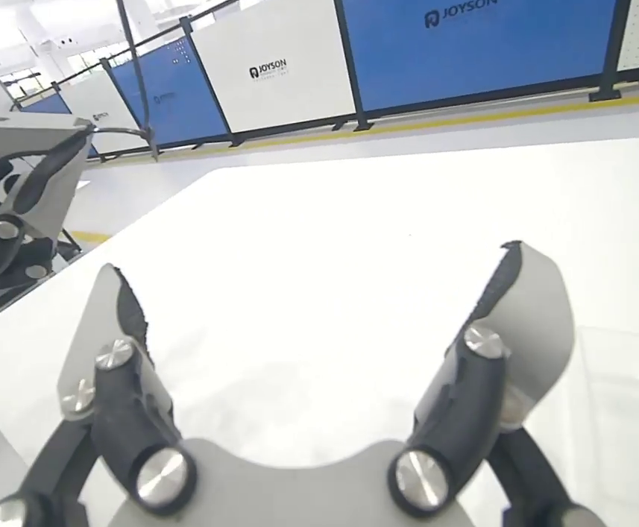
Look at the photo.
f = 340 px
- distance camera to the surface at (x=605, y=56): 51.0 inches
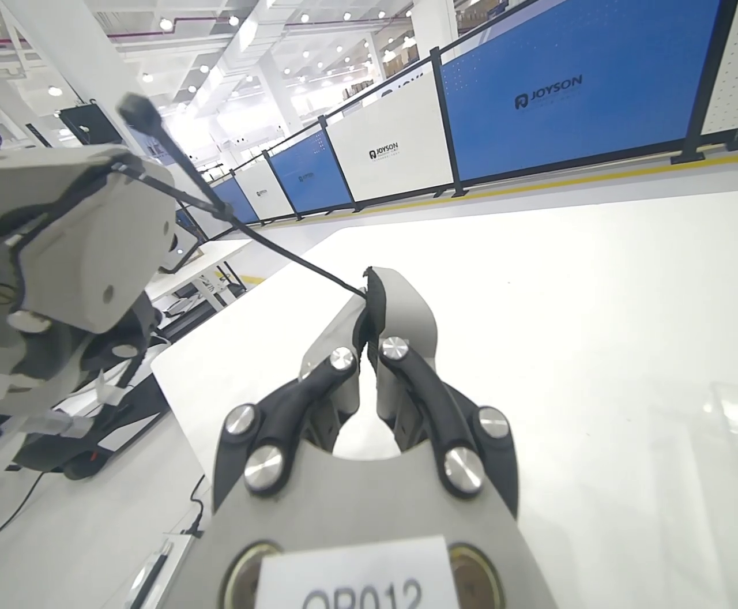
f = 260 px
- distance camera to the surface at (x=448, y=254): 17.2 inches
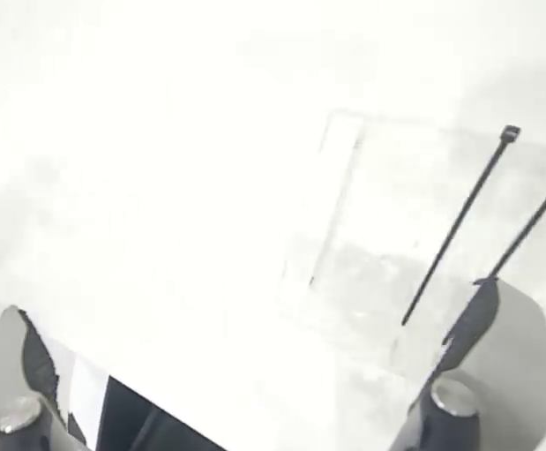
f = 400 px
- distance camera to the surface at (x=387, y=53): 7.9 inches
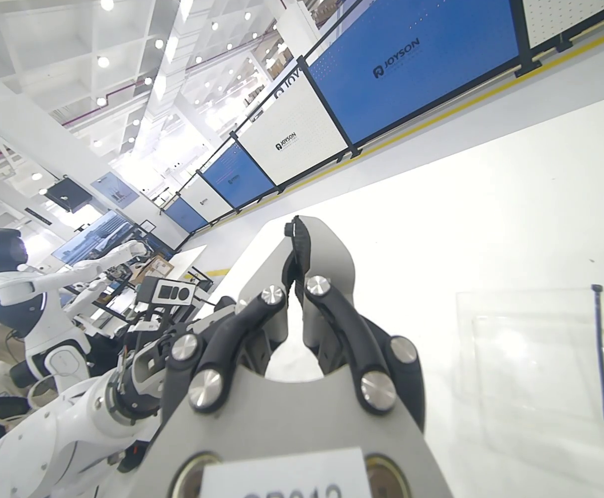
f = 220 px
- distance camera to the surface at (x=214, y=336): 2.9 inches
